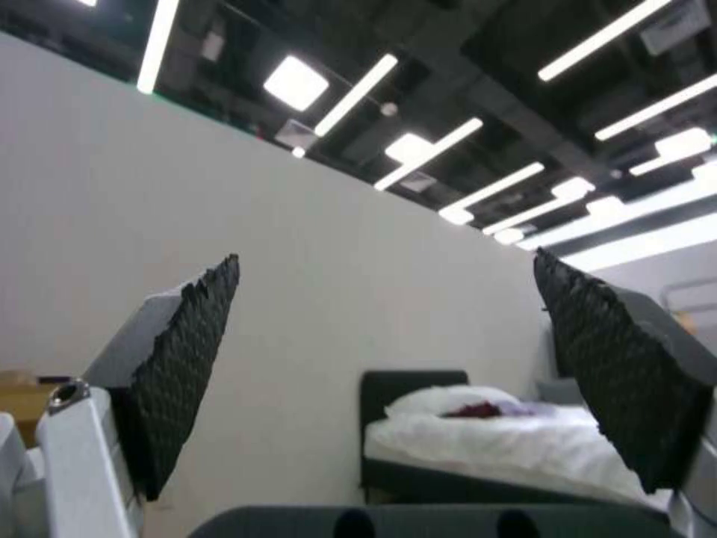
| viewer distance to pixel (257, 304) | 8.0 feet |
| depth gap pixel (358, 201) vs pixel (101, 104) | 3.6 feet |
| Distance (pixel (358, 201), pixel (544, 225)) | 19.6 feet |
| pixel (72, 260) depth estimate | 6.2 feet |
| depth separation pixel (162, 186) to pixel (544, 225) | 18.0 feet |
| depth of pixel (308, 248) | 9.1 feet |
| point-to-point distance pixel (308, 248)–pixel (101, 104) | 4.7 feet |
